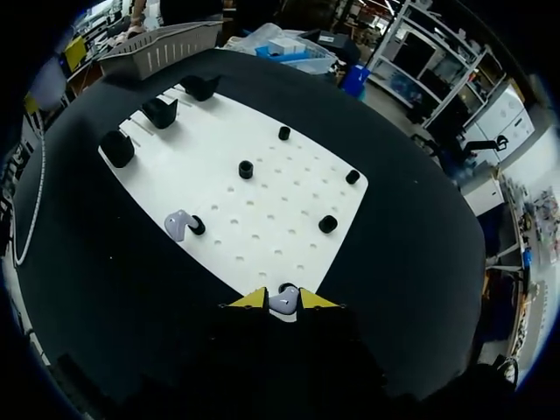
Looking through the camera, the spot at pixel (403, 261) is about 16 centimetres away.
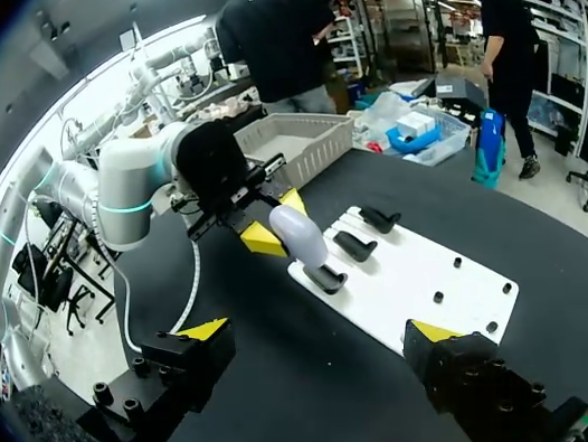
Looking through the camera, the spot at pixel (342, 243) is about 31 centimetres away.
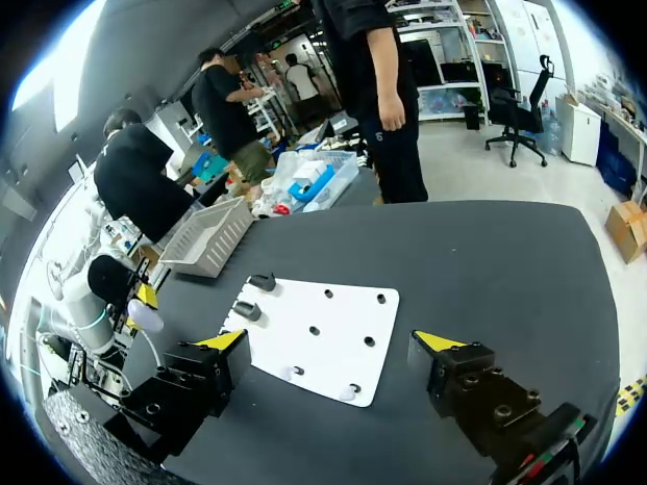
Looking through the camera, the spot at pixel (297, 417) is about 21 centimetres away.
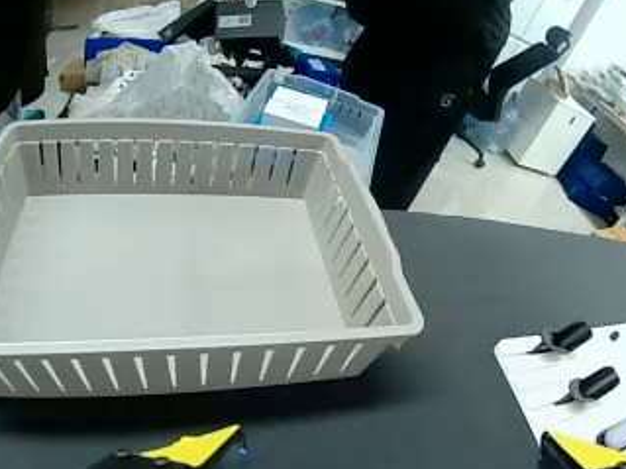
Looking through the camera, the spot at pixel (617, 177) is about 251 centimetres away.
